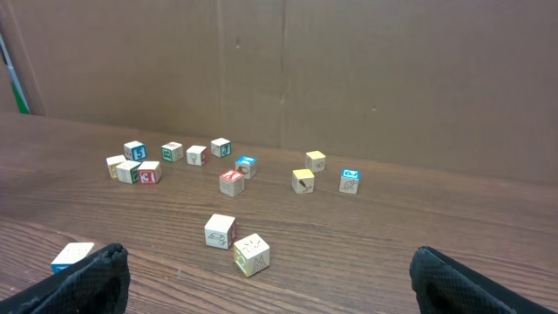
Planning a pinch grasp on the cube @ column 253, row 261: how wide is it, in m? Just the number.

0.04

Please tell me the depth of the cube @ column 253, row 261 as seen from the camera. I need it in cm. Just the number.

31

